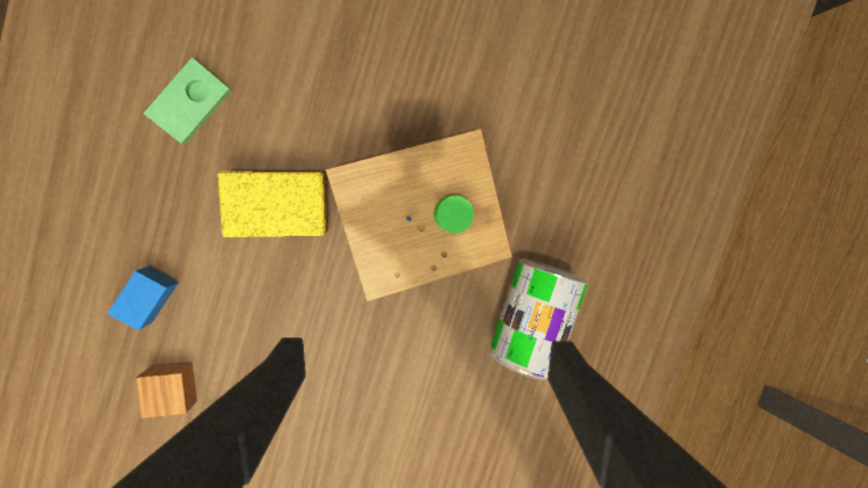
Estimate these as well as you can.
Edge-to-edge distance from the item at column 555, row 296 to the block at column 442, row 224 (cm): 1.7
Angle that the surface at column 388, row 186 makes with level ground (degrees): 0
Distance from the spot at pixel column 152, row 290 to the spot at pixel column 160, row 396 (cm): 10.5
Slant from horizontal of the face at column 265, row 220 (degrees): 0
